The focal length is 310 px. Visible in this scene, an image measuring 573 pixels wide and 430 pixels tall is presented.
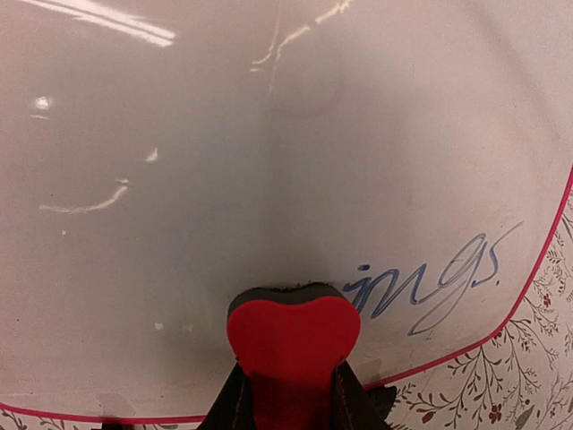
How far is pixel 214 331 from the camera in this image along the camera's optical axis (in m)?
0.100

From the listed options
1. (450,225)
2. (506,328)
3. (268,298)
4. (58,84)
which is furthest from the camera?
(506,328)

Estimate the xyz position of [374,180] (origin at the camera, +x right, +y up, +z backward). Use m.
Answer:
(0.025, 0.010, -0.087)

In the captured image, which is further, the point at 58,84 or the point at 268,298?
the point at 268,298

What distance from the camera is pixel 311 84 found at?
2.76 inches

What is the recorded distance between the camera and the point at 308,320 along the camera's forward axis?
3.16 inches

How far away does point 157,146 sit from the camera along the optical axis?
6.8cm

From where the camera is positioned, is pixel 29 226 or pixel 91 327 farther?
pixel 91 327

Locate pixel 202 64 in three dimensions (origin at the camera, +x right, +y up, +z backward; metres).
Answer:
(-0.020, 0.034, -0.062)

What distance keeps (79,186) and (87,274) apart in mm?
29

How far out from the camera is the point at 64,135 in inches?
2.39

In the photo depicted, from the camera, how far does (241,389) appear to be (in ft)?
0.238

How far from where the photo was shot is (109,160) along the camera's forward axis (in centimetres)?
6.7

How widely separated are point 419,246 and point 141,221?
93 millimetres

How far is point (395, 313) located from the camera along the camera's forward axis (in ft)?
0.390

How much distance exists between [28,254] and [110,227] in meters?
0.034

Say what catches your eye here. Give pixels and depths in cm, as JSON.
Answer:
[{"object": "blue handwriting", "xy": [441, 282], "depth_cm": 11.8}]

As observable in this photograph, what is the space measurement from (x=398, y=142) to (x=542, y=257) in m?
0.142
